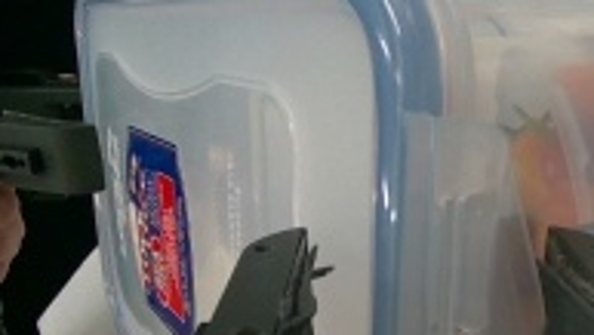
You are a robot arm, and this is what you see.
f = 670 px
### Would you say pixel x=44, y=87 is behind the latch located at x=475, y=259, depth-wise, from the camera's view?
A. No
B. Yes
B.

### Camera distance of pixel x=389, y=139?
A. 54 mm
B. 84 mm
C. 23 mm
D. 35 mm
B.

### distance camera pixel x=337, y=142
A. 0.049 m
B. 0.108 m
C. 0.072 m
B.

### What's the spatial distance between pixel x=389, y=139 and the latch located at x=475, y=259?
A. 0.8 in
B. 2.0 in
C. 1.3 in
A.

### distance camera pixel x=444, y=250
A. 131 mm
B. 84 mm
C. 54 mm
B.

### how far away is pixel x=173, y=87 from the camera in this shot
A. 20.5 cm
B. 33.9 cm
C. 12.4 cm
A.

